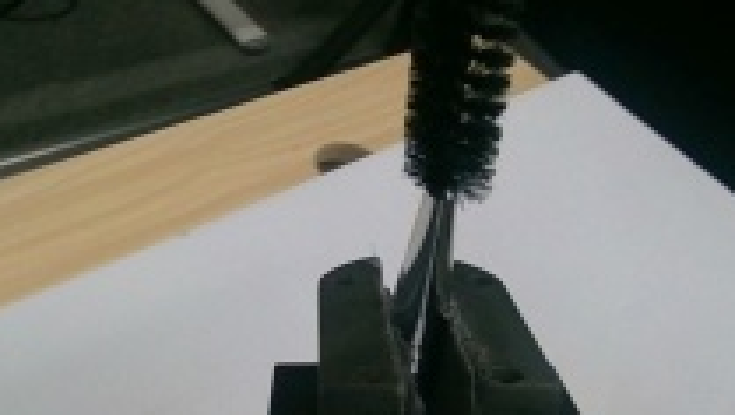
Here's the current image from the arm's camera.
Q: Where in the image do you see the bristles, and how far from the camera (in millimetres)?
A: 462,47, 90 millimeters
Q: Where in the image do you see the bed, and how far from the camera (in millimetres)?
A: No bed in this image.
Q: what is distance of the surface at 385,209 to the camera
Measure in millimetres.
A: 478
